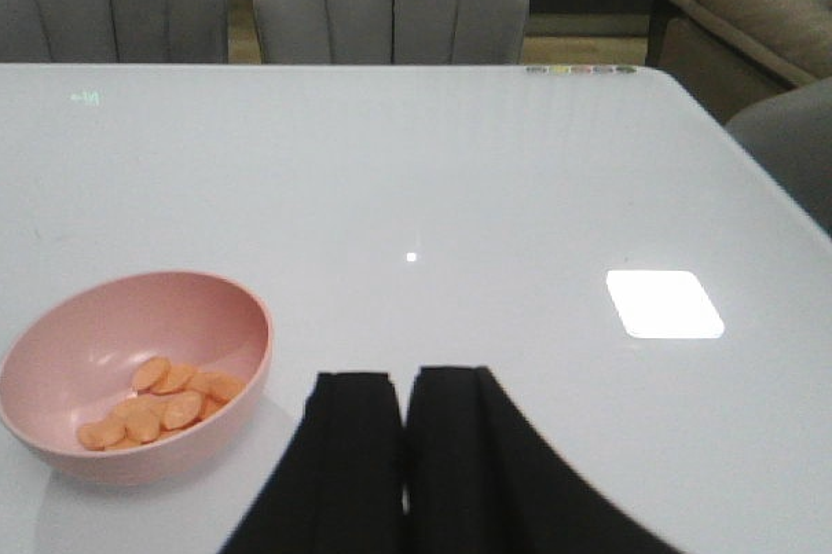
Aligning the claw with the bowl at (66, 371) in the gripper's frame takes 18 centimetres left and 13 centimetres down.
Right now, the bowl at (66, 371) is 32 centimetres from the gripper tips.
